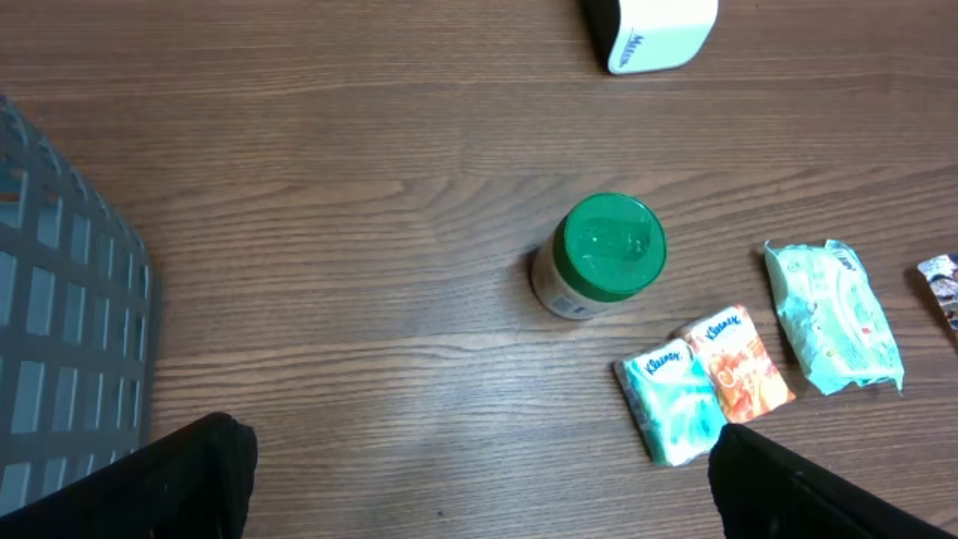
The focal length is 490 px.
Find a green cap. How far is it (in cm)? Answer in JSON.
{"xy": [609, 234], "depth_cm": 29.3}
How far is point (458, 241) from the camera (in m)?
0.37
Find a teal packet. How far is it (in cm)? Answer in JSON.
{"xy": [663, 379], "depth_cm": 32.9}
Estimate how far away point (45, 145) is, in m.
0.21
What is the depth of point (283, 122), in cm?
37.9
